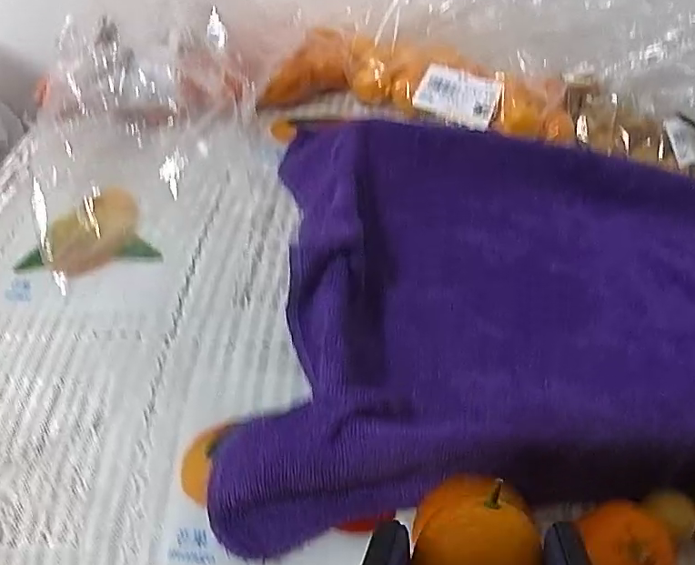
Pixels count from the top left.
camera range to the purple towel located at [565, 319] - 259 millimetres.
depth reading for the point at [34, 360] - 231 millimetres.
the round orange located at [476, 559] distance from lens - 102 millimetres.
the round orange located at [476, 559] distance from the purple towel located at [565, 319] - 181 millimetres.
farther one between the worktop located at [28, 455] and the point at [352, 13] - The point at [352, 13].
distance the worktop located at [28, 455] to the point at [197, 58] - 241 millimetres.
